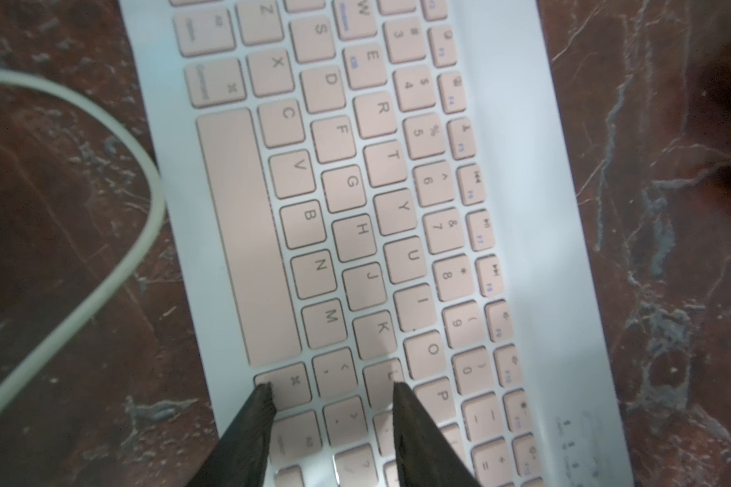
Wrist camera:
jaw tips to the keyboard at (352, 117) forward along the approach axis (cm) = 4.8
